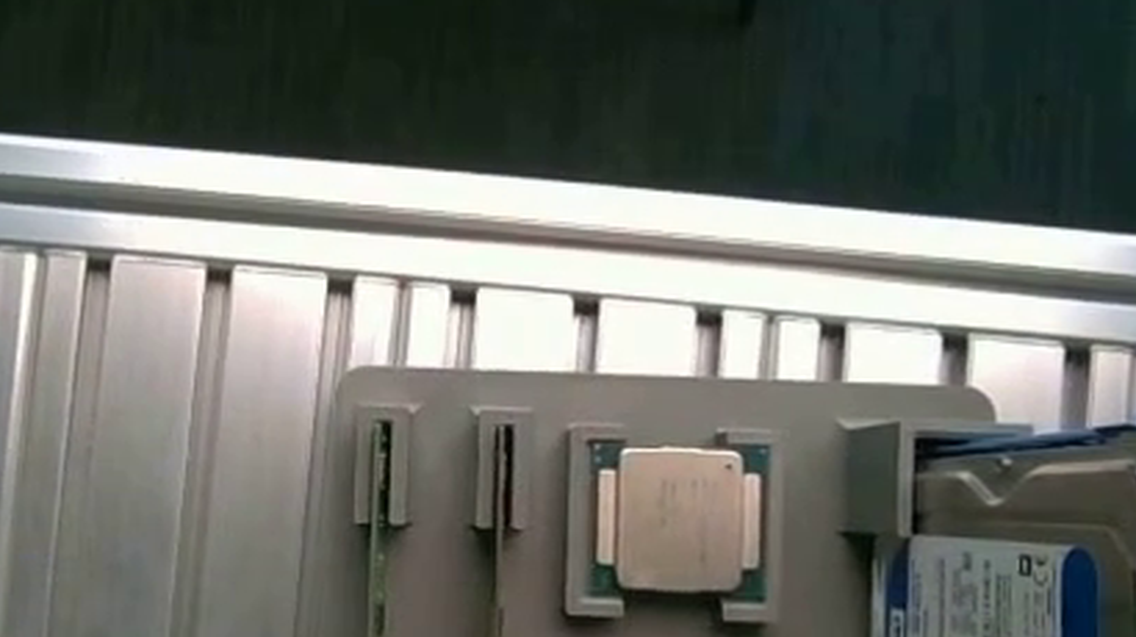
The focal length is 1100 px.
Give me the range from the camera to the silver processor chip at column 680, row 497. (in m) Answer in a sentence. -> The depth of the silver processor chip at column 680, row 497 is 0.329 metres.
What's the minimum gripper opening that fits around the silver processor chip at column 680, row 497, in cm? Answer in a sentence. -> For the silver processor chip at column 680, row 497, the width is 3.8 centimetres.
